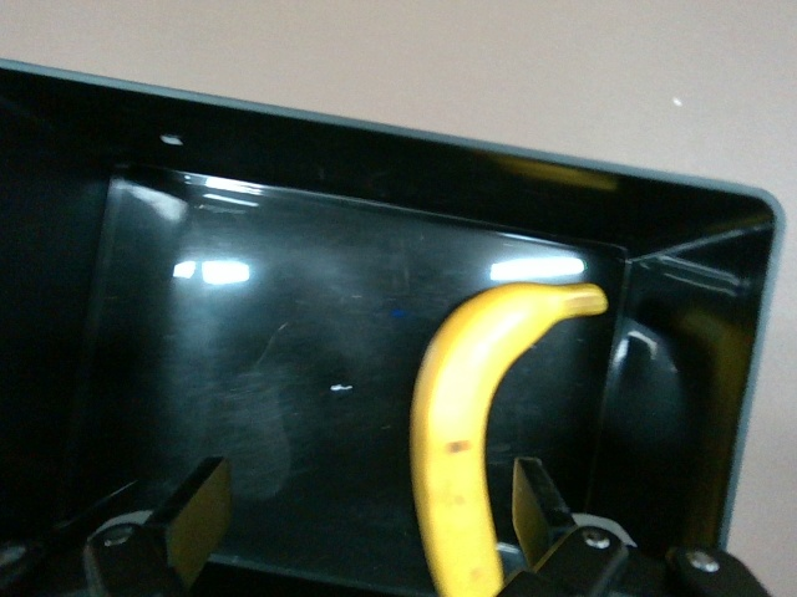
Taken left-right from the claw, the banana at pixel (x=462, y=435) is located 0.040 m right.
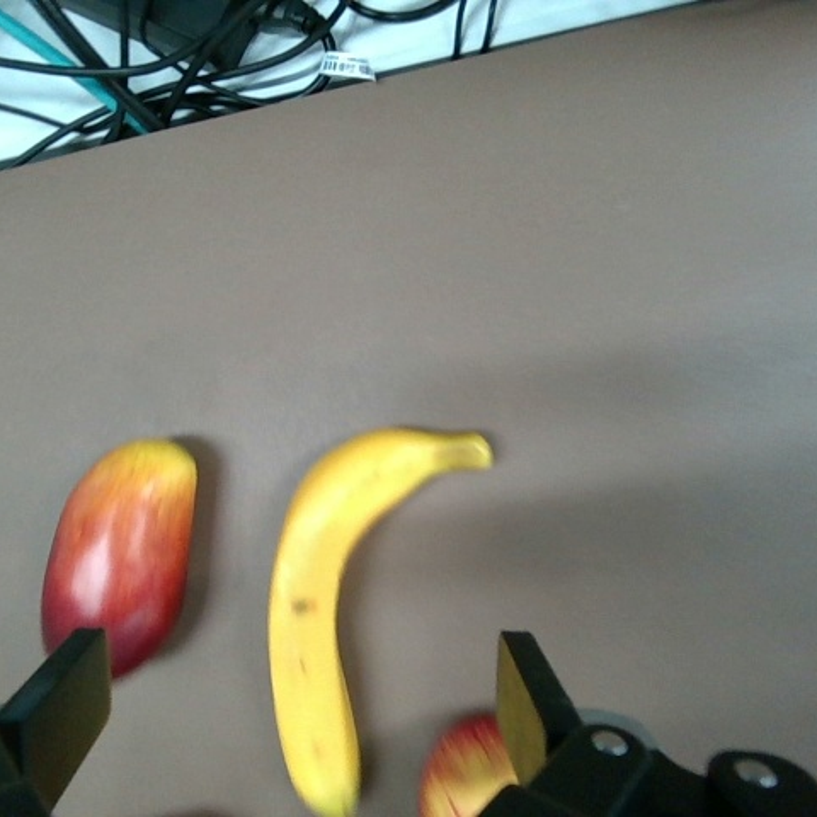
Taken left-right from the claw, the apple at pixel (x=462, y=768) is located 0.059 m right.
